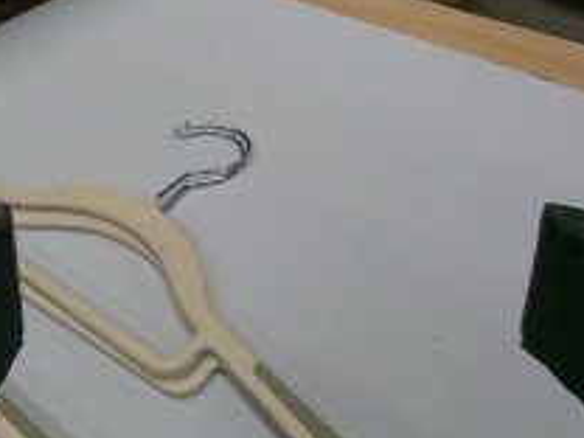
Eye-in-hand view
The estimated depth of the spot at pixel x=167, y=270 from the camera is 11.3 in.
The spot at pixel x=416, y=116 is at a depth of 15.0 in.
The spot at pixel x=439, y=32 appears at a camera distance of 19.2 in.
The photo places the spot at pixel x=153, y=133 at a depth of 14.3 in.
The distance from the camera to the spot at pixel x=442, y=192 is 13.1 in.
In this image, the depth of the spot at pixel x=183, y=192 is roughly 12.9 in.
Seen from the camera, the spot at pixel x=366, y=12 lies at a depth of 20.0 in.
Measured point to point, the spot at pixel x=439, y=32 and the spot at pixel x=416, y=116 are 5.5 in apart.
